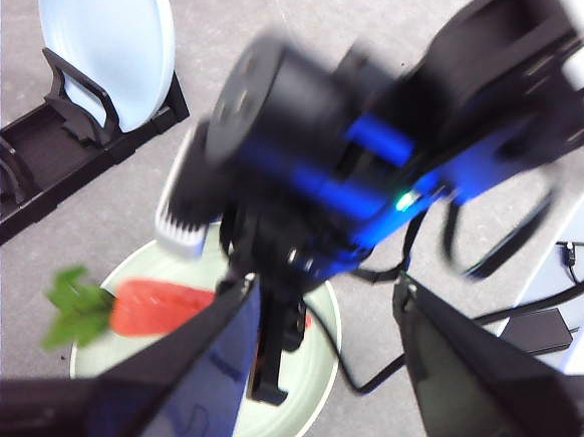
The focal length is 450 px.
Determine the axial distance between the fingertips and the plate rack located at x=60, y=147.
34.9 cm
Determine the axial distance between the fingertips and the green plate located at x=323, y=342.
18.5 cm
Determine the axial distance between the fingertips and the carrot located at x=161, y=308.
19.3 cm
Where do I need to move, side to side and up and down, to be pointing at the green plate located at x=323, y=342?
Left by 0.4 cm, down by 16.4 cm
